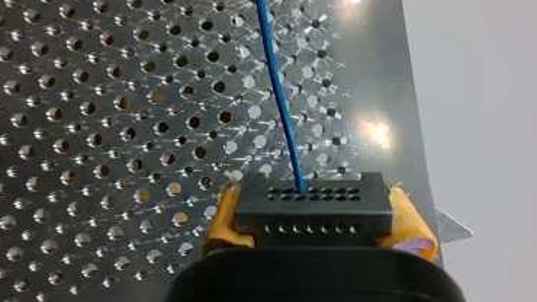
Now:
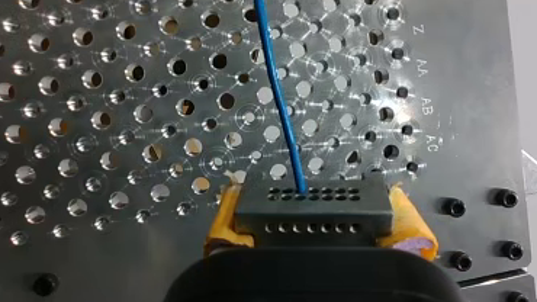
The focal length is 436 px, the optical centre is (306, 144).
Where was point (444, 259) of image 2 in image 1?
hidden
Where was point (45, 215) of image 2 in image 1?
[57, 246]
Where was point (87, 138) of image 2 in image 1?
[90, 185]
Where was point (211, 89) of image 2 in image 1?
[187, 144]
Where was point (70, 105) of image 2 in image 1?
[76, 159]
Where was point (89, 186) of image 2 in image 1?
[91, 222]
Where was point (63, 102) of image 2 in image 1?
[70, 157]
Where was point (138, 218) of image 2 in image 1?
[131, 246]
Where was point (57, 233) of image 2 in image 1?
[66, 260]
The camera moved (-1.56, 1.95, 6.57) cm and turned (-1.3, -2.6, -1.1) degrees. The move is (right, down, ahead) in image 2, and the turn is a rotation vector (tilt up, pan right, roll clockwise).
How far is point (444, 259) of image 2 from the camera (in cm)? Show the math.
In image 1: hidden, so can't triangulate
Estimated depth ≈ 23.9 cm
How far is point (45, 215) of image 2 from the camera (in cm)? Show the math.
In image 1: (57, 246)
Lens distortion: small
Corrected for the turn = (57, 246) rotated by (1.3, 2.6, 1.1) degrees = (82, 229)
Disparity in x = 82 − 45 = 37 px
Pixels from centre = 82 − 306 = -224 px
Depth = (focal length × move right − pixels from centre × move ahead) / disparity = (436 × (-1.56) − (-224) × 6.57) / 37 = (-680.16 − (-1471.68)) / 37 = 791.52 / 37 = 21.4 cm
